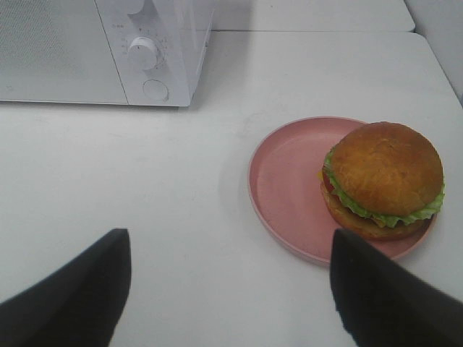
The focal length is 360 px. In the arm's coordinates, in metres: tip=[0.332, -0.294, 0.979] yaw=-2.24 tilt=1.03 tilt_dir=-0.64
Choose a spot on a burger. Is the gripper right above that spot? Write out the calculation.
Burger: pixel (384, 178)
Where the gripper would land: below the picture
Offset right in the picture ≈ 0.136 m
Offset up in the picture ≈ 0.137 m
Picture right, in the arm's axes = (cos(yaw), sin(yaw)) = (cos(-2.24), sin(-2.24)) = (-0.620, -0.784)
Picture up, in the arm's axes = (-sin(yaw), cos(yaw)) = (0.784, -0.620)
Move = offset right * picture right + offset up * picture up = 0.136 * (-0.620, -0.784) + 0.137 * (0.784, -0.620) = (0.023, -0.192) m
Target = tip + move = (0.332, -0.294) + (0.023, -0.192) = (0.355, -0.486) m
Distance to move = sqrt(0.023^2 + (-0.192)^2) = 0.193 m
Lined up (within 0.02 m)? 0.193 >= 0.02, so no
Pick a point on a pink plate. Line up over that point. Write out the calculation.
Pink plate: pixel (289, 181)
Where the gripper would land: below the picture
Offset right in the picture ≈ 0.067 m
Offset up in the picture ≈ 0.199 m
Picture right, in the arm's axes = (cos(yaw), sin(yaw)) = (cos(-2.24), sin(-2.24)) = (-0.620, -0.784)
Picture up, in the arm's axes = (-sin(yaw), cos(yaw)) = (0.784, -0.620)
Move = offset right * picture right + offset up * picture up = 0.067 * (-0.620, -0.784) + 0.199 * (0.784, -0.620) = (0.114, -0.176) m
Target = tip + move = (0.332, -0.294) + (0.114, -0.176) = (0.446, -0.470) m
Distance to move = sqrt(0.114^2 + (-0.176)^2) = 0.210 m
Lined up to begin with (within 0.02 m)? 0.210 >= 0.02, so no
